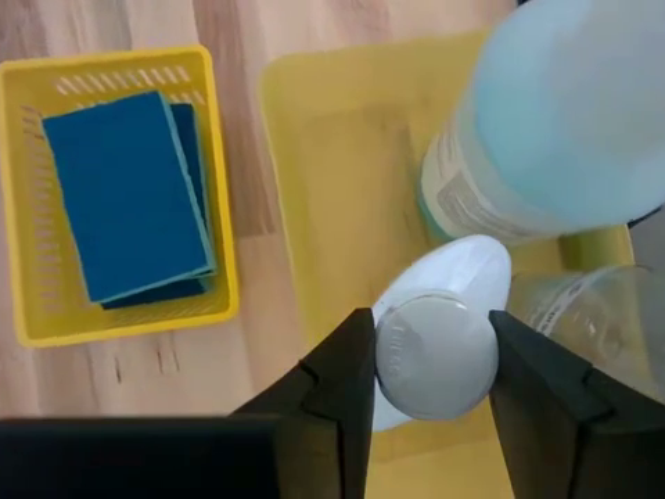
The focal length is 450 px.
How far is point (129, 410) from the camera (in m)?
0.287
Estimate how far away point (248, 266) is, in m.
0.299
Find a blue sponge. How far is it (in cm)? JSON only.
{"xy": [126, 182], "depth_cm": 24.6}
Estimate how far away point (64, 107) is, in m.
0.263
